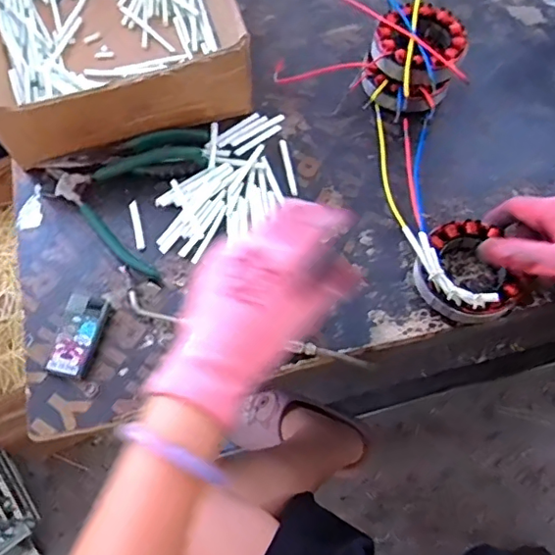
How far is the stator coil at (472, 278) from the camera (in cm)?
45.5
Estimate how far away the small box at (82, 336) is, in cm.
45.5
